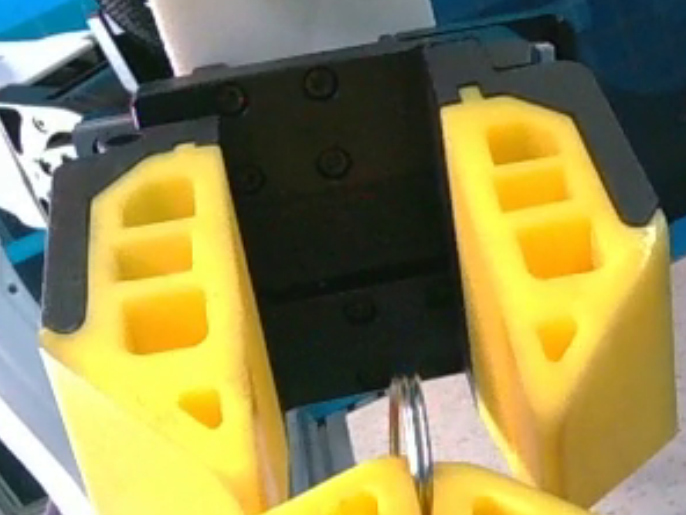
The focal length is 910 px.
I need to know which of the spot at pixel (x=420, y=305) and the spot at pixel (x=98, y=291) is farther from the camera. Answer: Measured from the camera, the farther of the spot at pixel (x=420, y=305) and the spot at pixel (x=98, y=291) is the spot at pixel (x=420, y=305).
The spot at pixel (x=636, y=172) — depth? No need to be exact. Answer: In this image, the depth of the spot at pixel (x=636, y=172) is roughly 5 inches.
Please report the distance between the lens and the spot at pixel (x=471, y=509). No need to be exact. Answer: The spot at pixel (x=471, y=509) has a depth from the camera of 3 inches.
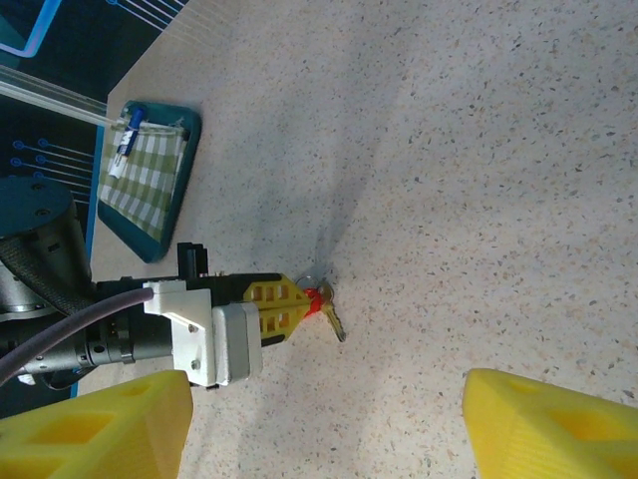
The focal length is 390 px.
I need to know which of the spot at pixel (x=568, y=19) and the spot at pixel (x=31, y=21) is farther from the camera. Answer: Measured from the camera, the farther of the spot at pixel (x=568, y=19) and the spot at pixel (x=31, y=21) is the spot at pixel (x=31, y=21).
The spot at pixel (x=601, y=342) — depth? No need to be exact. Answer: In this image, the depth of the spot at pixel (x=601, y=342) is roughly 8 inches.
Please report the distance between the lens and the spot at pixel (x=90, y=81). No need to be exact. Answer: The spot at pixel (x=90, y=81) has a depth from the camera of 32 inches.
